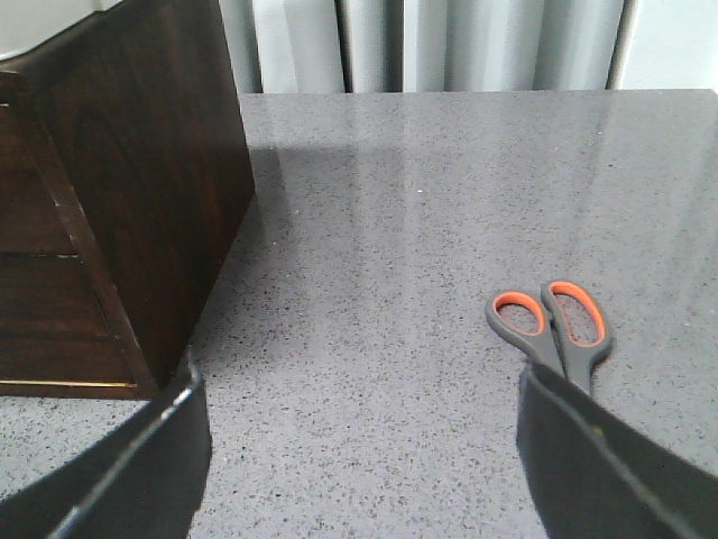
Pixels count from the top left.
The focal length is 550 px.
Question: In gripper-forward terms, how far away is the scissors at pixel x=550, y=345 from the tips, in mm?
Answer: 207 mm

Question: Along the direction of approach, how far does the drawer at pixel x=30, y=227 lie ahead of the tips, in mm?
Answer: 153 mm

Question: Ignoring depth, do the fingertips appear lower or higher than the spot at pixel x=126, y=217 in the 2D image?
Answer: lower

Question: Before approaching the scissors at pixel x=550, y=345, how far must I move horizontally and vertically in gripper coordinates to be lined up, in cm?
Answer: 12.0 cm to the right, then 10.3 cm down

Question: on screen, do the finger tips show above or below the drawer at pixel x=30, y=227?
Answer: below

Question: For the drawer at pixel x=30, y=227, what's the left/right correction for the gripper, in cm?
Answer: 15.5 cm to the left

